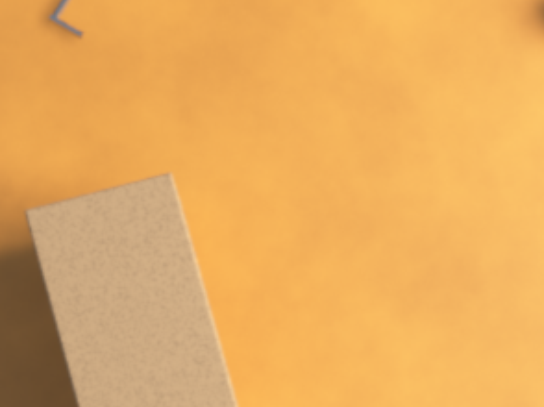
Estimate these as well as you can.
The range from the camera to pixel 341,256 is 0.532 m.
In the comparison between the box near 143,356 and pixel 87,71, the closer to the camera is the box near 143,356.
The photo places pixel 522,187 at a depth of 0.541 m.
